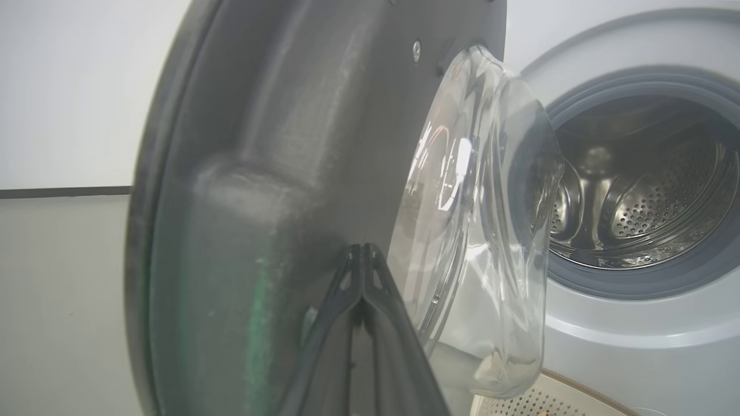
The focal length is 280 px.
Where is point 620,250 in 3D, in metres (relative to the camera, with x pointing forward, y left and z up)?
(0.416, -0.376, -0.075)

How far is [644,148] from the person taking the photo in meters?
0.364

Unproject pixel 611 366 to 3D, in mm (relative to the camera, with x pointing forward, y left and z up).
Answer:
(430, -381, -262)

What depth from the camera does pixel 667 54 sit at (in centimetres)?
28.6

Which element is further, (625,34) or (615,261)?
(615,261)

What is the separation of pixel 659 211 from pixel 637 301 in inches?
5.32

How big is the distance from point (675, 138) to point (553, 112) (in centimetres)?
15.0

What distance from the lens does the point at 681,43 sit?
27.5 cm

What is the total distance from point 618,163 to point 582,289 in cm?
19.9

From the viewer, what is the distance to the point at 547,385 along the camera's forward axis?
46.8 centimetres

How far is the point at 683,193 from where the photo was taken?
0.359 metres

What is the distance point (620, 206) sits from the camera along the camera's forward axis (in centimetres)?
41.0

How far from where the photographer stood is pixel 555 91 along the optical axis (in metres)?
0.363

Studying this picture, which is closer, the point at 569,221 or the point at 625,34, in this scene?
the point at 625,34

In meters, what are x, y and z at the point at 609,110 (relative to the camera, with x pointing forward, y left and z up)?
(0.348, -0.302, 0.114)

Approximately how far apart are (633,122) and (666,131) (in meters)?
0.041

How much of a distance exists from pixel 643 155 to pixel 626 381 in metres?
0.351

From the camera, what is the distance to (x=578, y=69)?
1.120ft

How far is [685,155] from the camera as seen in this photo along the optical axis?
1.125 feet

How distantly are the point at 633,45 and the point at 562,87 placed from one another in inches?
3.10
